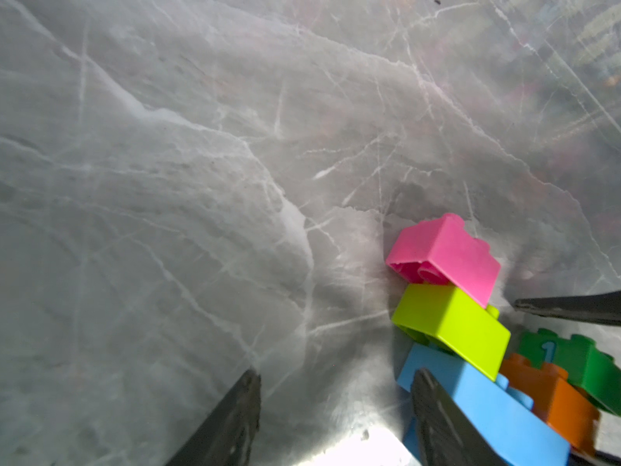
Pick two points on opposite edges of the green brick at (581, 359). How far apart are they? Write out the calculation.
Actual span ~ 2.0 cm
Edges: (568, 381), (594, 341)
Span in the image = sqrt((594 - 568)**2 + (381 - 341)**2) = 48 px
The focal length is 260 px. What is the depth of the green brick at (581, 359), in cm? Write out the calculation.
Depth = focal length * actual span / span in the image = 260 * 2.0 / 48 = 10.8 cm
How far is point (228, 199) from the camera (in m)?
0.102
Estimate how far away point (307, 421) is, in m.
0.101
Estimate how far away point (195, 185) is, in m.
0.098
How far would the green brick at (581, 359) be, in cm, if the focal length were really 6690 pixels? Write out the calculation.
Depth = focal length * actual span / span in the image = 6690 * 2.0 / 48 = 278.8 cm
